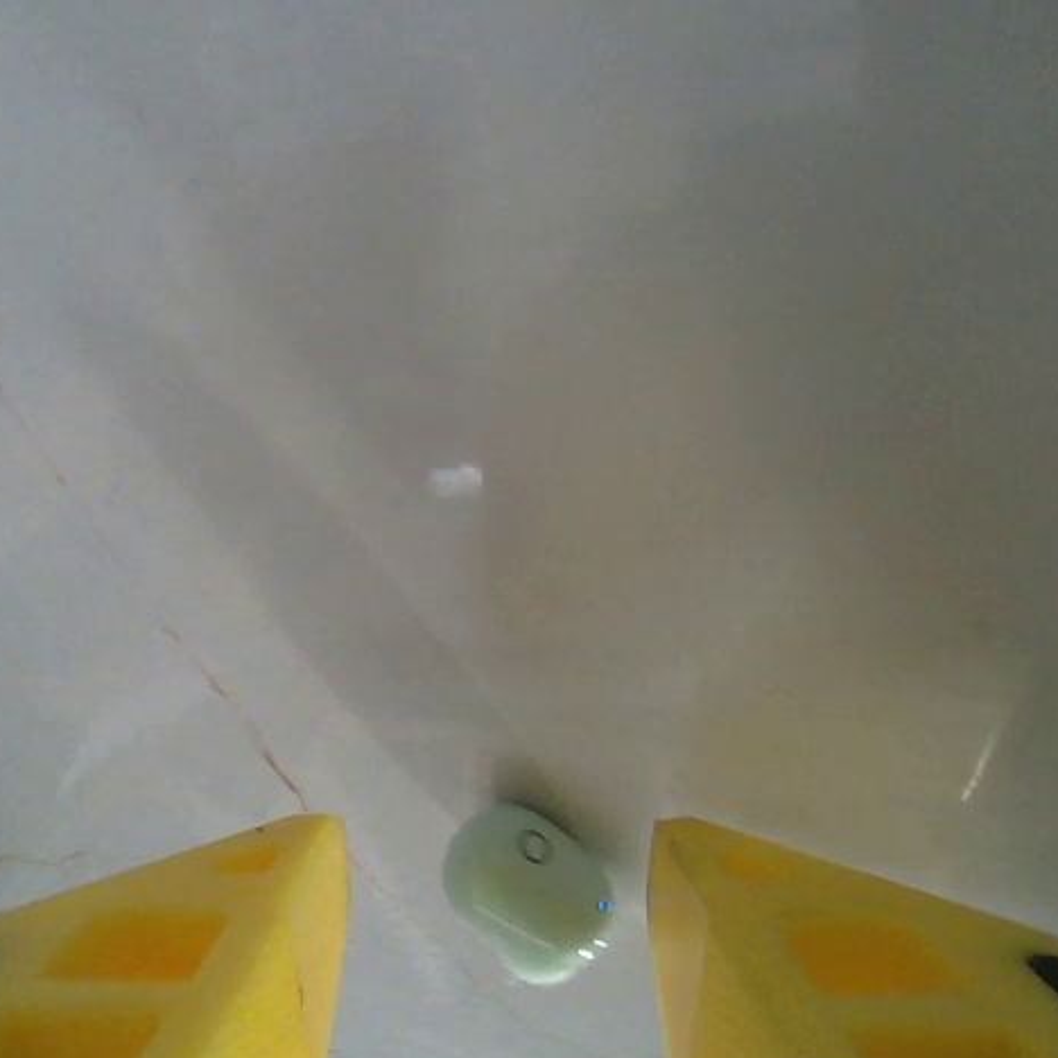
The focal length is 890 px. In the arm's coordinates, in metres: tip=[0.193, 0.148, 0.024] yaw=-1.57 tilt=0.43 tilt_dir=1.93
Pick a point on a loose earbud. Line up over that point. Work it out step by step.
Loose earbud: at (532, 898)
Going straight down, the gripper lands at: (543, 768)
Gap right in the image ≈ 0.003 m
Gap up in the image ≈ -0.009 m
Image right, in the arm's axes = (cos(yaw), sin(yaw)) = (cos(-1.57), sin(-1.57)) = (0.001, -1.000)
Image up, in the arm's axes = (-sin(yaw), cos(yaw)) = (1.000, 0.001)
Move = gap right × image right + gap up × image up = 0.003 × (0.001, -1.000) + (-0.009) × (1.000, 0.001) = (-0.009, -0.003) m
New position = tip + move = (0.193, 0.148) + (-0.009, -0.003) = (0.184, 0.145) m
Length of the move = √((-0.009)² + (-0.003)²) = 0.009 m
Lined up before moving (within 0.02 m)? 0.009 < 0.02, so yes
